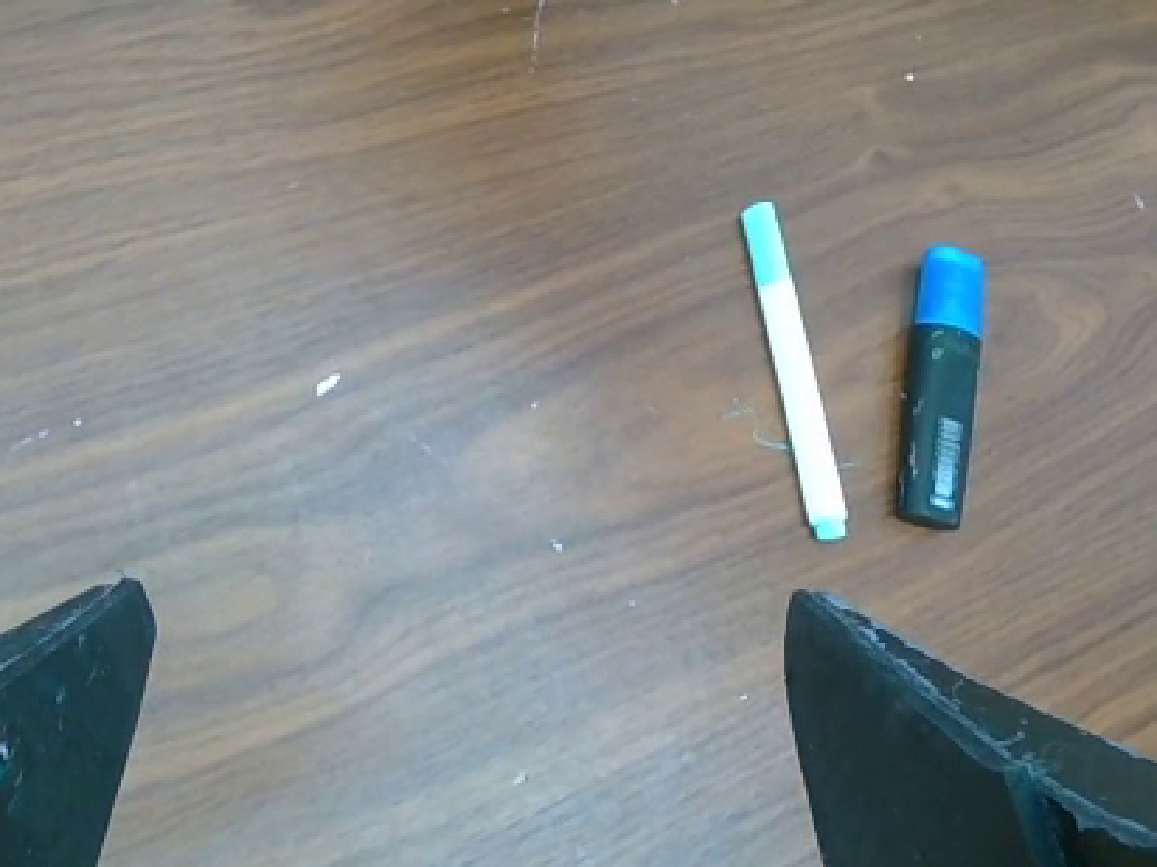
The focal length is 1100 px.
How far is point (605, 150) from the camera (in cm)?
39.2
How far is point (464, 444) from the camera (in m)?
0.348
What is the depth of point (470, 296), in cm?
36.2
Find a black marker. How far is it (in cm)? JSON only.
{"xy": [950, 287], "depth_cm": 40.4}
